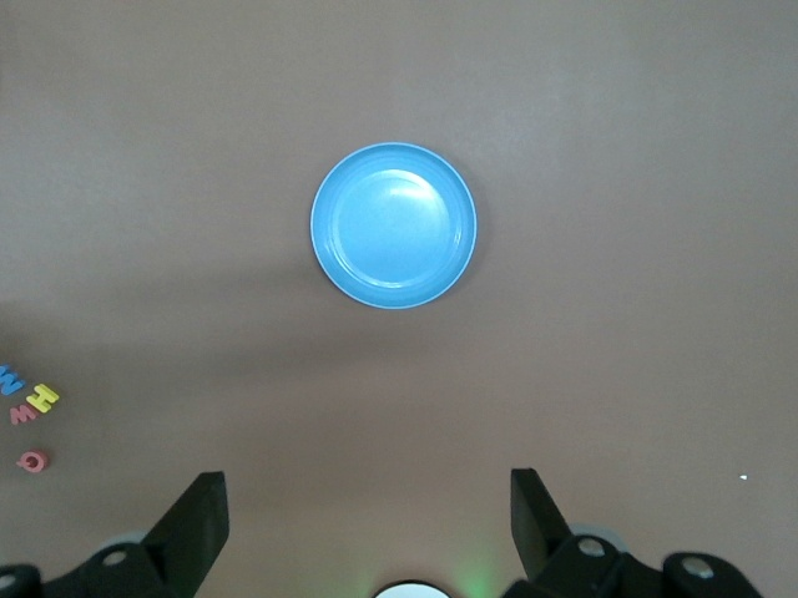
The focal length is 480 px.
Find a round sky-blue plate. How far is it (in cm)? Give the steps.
Pixel: (392, 224)
Edge pixels: (309, 226), (478, 226)
Size in the image = 478 - 309 = 169 px
Actual size ≈ 20.1 cm
Distance from the camera = focal length * actual size / size in the image = 480 * 20.1 / 169 = 57.1 cm
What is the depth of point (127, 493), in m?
0.697
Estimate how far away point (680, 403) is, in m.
0.636
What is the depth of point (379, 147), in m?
0.557
